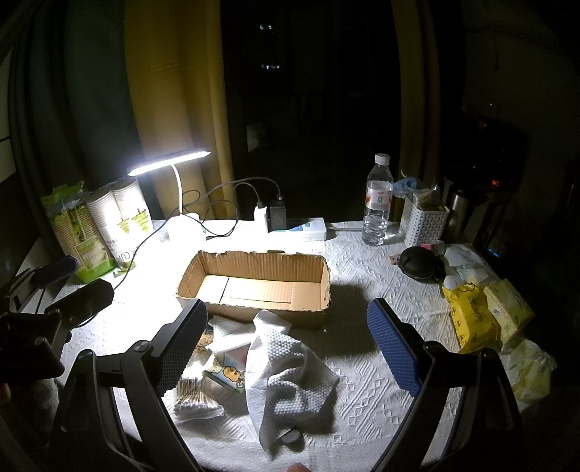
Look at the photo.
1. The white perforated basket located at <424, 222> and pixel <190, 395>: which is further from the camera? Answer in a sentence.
Of the white perforated basket located at <424, 222> and pixel <190, 395>, the one farther from the camera is the white perforated basket located at <424, 222>.
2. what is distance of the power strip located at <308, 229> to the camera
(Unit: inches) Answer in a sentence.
The distance from the camera to the power strip located at <308, 229> comes out to 22.5 in.
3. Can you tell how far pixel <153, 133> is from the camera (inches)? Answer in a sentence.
Pixel <153, 133> appears at a camera distance of 20.2 in.
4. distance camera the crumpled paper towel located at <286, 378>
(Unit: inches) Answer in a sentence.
The camera sees the crumpled paper towel located at <286, 378> at a depth of 9.9 in.
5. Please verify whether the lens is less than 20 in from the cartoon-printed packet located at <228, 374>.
Yes
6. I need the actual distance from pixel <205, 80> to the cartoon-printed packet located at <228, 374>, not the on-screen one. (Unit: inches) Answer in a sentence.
The distance separating pixel <205, 80> and the cartoon-printed packet located at <228, 374> is roughly 27.6 in.
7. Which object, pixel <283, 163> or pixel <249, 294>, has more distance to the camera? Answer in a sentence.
Of pixel <283, 163> and pixel <249, 294>, the more remote from the camera is pixel <283, 163>.
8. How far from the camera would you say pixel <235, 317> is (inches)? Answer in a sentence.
Pixel <235, 317> appears at a camera distance of 13.8 in.
